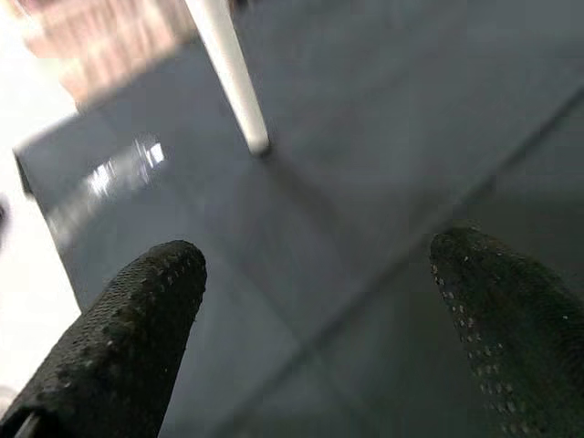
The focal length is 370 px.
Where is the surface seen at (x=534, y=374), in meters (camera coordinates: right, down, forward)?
(0.040, 0.027, 0.063)

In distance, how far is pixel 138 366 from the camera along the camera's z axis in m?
0.063

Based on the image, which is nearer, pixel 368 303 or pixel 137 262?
pixel 137 262

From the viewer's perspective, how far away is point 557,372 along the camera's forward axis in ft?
0.196

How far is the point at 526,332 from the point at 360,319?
27.9 centimetres

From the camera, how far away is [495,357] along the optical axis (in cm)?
7.3

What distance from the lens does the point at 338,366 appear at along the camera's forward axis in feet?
1.039

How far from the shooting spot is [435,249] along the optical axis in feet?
0.332

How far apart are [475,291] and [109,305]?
2.89 inches

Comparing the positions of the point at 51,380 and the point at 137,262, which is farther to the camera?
the point at 137,262

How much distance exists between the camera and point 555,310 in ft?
0.210

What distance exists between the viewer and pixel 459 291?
87 mm

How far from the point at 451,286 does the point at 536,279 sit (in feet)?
0.073

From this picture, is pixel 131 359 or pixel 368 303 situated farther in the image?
pixel 368 303

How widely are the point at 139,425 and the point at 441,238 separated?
81 mm

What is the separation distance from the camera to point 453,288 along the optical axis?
90 mm

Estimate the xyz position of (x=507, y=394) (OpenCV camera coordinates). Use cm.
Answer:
(3.9, 3.3, 7.0)

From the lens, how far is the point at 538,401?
0.062m

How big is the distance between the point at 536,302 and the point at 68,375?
0.078 metres

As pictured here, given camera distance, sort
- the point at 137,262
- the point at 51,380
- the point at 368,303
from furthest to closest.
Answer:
1. the point at 368,303
2. the point at 137,262
3. the point at 51,380

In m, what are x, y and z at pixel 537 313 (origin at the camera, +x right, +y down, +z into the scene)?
(0.042, 0.017, 0.065)

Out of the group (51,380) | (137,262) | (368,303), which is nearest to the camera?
(51,380)
